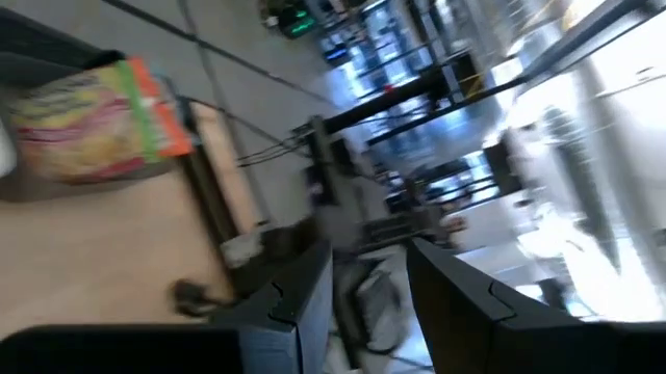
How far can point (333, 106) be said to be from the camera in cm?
530.9

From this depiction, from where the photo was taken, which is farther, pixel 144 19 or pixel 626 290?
pixel 626 290

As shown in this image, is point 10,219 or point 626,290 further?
point 626,290

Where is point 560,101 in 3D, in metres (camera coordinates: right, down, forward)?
(2.310, -0.918, 3.430)

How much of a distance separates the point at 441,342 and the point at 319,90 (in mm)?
5183

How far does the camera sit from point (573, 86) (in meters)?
3.262

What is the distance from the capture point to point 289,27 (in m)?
4.428

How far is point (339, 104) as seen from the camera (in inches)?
216.20

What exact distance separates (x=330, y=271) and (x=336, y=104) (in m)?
5.508

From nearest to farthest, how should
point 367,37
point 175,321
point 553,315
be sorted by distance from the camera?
point 553,315 → point 175,321 → point 367,37

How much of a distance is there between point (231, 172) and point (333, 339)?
51.9 cm

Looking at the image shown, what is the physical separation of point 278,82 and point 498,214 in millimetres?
3099

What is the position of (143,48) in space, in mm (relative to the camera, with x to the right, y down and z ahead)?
(-1123, -830, 1945)

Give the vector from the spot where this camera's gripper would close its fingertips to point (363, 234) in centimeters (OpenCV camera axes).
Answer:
(3.2, 4.7, 39.5)

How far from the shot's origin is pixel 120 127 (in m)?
0.379

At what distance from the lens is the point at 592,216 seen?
11.412 ft

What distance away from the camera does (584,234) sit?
365.4 centimetres

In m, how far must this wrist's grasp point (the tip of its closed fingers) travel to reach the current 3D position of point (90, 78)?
0.412

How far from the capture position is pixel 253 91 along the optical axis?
3.072 m

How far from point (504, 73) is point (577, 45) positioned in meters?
1.136

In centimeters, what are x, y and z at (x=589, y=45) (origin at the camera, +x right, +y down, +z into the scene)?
(217.5, -124.6, 285.3)

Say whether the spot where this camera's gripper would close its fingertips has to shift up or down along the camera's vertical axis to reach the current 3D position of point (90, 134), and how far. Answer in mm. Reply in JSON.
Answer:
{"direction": "up", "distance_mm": 81}

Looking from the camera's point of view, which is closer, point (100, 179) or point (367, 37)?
point (100, 179)

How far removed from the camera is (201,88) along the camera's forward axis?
234.1 centimetres

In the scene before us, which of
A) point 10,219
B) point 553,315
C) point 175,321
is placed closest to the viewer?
point 553,315

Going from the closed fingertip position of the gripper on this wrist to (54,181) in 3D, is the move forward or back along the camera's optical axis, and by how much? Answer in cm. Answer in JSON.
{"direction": "forward", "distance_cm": 25.2}

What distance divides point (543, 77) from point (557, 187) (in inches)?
48.98
